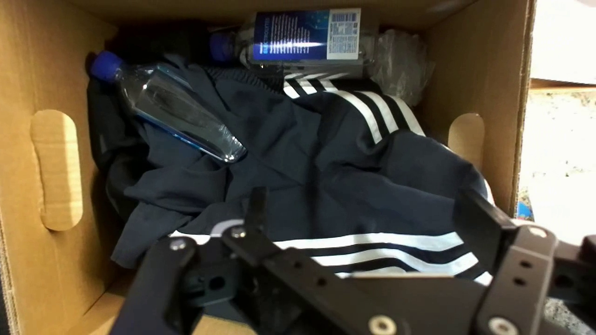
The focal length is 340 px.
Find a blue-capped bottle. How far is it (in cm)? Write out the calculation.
Pixel: (158, 93)
Edges: (159, 127), (183, 79)
Span in pixels = sqrt((183 - 159)**2 + (127 - 79)**2) = 54 px
Actual span ~ 5.9 cm
Depth = focal length * actual span / span in pixels = 340 * 5.9 / 54 = 37.1 cm
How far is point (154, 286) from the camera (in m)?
0.090
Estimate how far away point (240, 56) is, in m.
0.361
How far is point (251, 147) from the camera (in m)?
0.396
